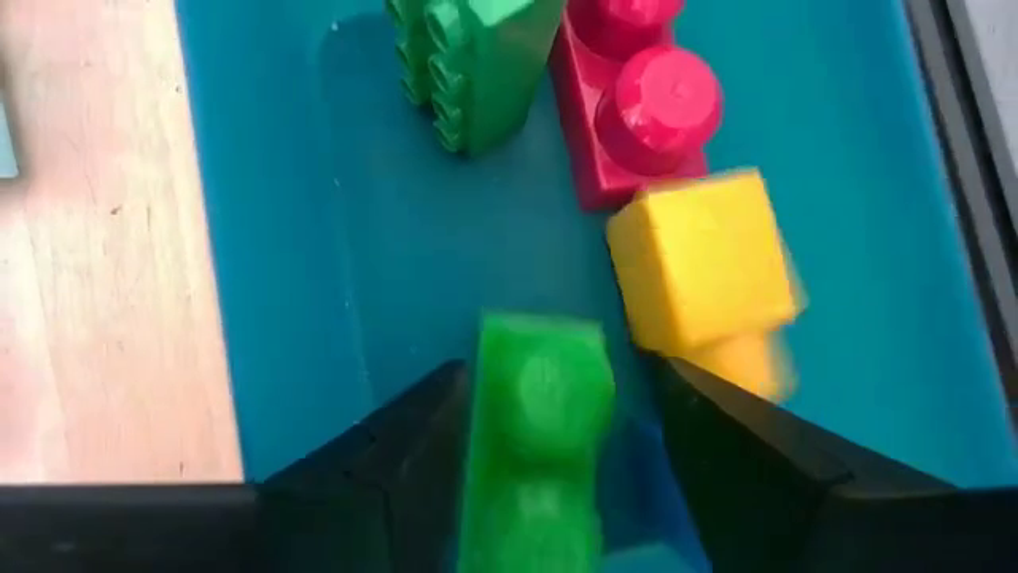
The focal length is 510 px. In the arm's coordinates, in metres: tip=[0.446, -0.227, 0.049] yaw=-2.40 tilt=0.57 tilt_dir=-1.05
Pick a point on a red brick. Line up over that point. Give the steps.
Red brick: at (637, 112)
Where the gripper would land: (561, 376)
Error right in the picture ≈ 0.019 m
Error up in the picture ≈ 0.060 m
Picture right, in the arm's axes = (cos(yaw), sin(yaw)) = (cos(-2.40), sin(-2.40)) = (-0.737, -0.675)
Picture up, in the arm's axes = (-sin(yaw), cos(yaw)) = (0.675, -0.737)
Move = error right × picture right + error up × picture up = 0.019 × (-0.737, -0.675) + 0.060 × (0.675, -0.737) = (0.026, -0.057) m
Goal = tip + move = (0.446, -0.227) + (0.026, -0.057) = (0.472, -0.284) m
Length of the move = √(0.026² + (-0.057)²) = 0.063 m
Lined up to begin with (within 0.02 m)? 0.063 ≥ 0.02, so no
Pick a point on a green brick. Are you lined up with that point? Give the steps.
Green brick: at (540, 420)
Where the gripper would land: (561, 376)
Error right in the picture ≈ -0.005 m
Error up in the picture ≈ -0.009 m
Picture right, in the arm's axes = (cos(yaw), sin(yaw)) = (cos(-2.40), sin(-2.40)) = (-0.737, -0.675)
Picture up, in the arm's axes = (-sin(yaw), cos(yaw)) = (0.675, -0.737)
Move = error right × picture right + error up × picture up = -0.005 × (-0.737, -0.675) + (-0.009) × (0.675, -0.737) = (-0.002, 0.010) m
Goal = tip + move = (0.446, -0.227) + (-0.002, 0.010) = (0.444, -0.217) m
Length of the move = √((-0.002)² + 0.010²) = 0.010 m
Lined up (within 0.02 m)? 0.010 < 0.02, so yes
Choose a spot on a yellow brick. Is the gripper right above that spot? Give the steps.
Yellow brick: at (703, 271)
Where the gripper would land: (561, 376)
Error right in the picture ≈ 0.035 m
Error up in the picture ≈ 0.023 m
Picture right, in the arm's axes = (cos(yaw), sin(yaw)) = (cos(-2.40), sin(-2.40)) = (-0.737, -0.675)
Picture up, in the arm's axes = (-sin(yaw), cos(yaw)) = (0.675, -0.737)
Move = error right × picture right + error up × picture up = 0.035 × (-0.737, -0.675) + 0.023 × (0.675, -0.737) = (-0.010, -0.041) m
Goal = tip + move = (0.446, -0.227) + (-0.010, -0.041) = (0.436, -0.268) m
Length of the move = √((-0.010)² + (-0.041)²) = 0.042 m
Lined up (within 0.02 m)? 0.042 ≥ 0.02, so no
